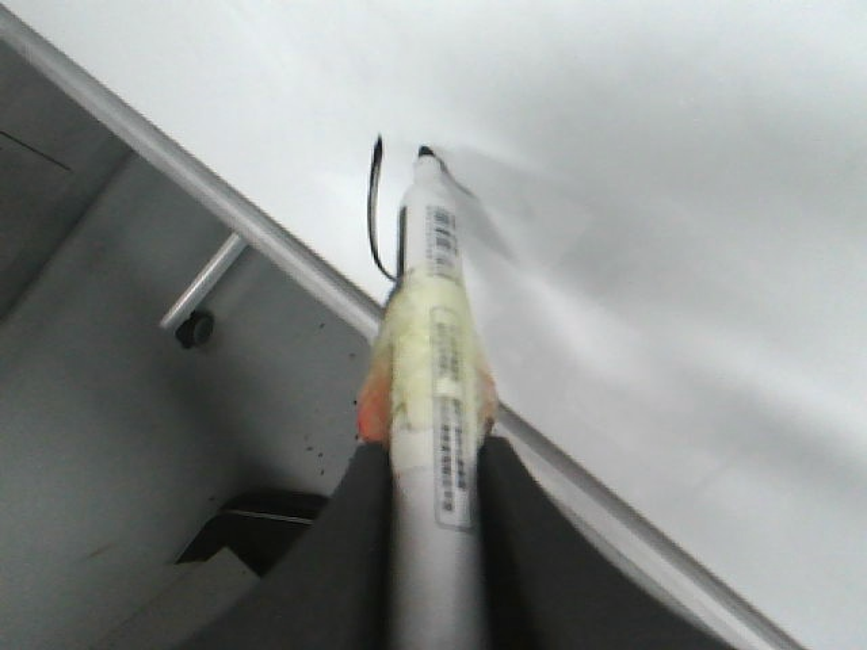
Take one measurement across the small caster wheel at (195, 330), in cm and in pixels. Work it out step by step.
True size ≈ 7.1 cm
Endpoints: (182, 346), (210, 315)
Size in pixels = √((210 − 182)² + (346 − 315)²) = 42 px
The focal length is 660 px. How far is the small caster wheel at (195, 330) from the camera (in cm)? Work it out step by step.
Distance from the camera = focal length × true size ÷ size in pixels = 660 × 7.1 ÷ 42 = 111.6 cm
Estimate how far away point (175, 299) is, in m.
1.190
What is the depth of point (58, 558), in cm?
114.7
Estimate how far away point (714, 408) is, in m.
0.158
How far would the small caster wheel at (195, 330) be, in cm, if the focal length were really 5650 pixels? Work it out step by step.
Distance from the camera = focal length × true size ÷ size in pixels = 5650 × 7.1 ÷ 42 = 955.1 cm
